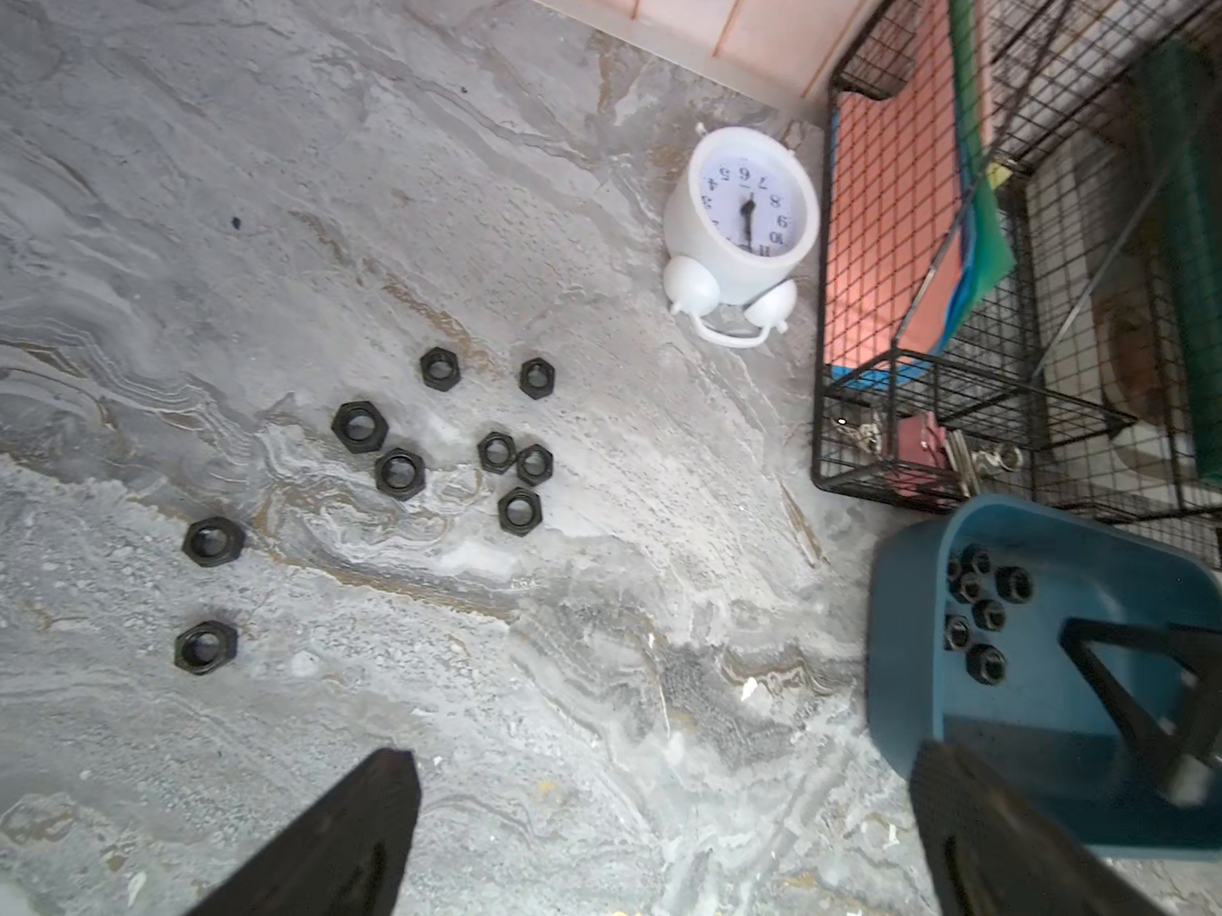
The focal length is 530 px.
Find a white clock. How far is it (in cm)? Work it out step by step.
Location: (744, 210)
Edges: (702, 336), (770, 137)
Apparent size = √((770 - 702)² + (336 - 137)²) = 210 px
Actual size ≈ 11.9 cm
Distance from the camera = focal length · actual size / apparent size = 530 · 11.9 / 210 = 30.0 cm
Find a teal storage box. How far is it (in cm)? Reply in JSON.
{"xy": [1037, 728], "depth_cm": 34.2}
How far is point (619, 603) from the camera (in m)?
0.28
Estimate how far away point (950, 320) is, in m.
0.27
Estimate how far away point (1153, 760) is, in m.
0.22
